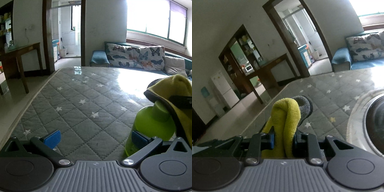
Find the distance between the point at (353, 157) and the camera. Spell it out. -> Five centimetres
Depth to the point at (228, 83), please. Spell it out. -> Three hundred eighty-seven centimetres
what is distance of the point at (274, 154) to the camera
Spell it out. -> Ten centimetres
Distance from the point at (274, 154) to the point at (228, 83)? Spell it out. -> Four hundred forty-six centimetres
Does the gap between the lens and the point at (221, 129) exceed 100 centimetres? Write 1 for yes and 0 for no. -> 1
